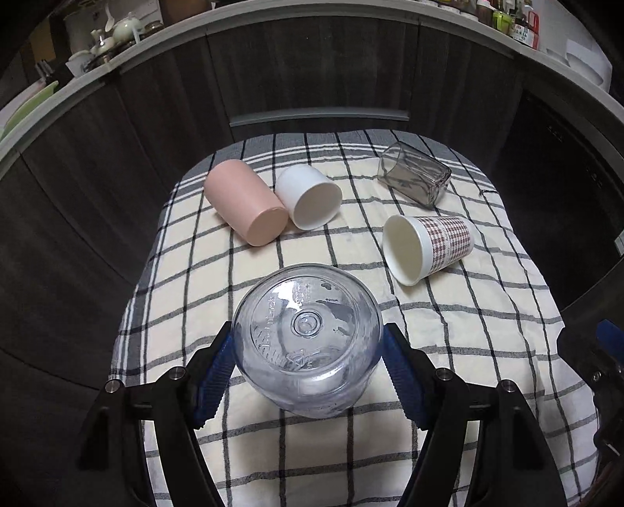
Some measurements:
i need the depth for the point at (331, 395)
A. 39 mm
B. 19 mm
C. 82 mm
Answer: C
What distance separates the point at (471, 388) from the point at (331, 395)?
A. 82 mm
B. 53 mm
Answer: B
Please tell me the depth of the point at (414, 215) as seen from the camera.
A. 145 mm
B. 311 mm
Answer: B
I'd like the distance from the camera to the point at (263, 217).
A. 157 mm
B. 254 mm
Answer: B
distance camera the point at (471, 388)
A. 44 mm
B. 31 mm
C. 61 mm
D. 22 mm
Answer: C
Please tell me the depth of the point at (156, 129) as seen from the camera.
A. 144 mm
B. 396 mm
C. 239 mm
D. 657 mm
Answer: D
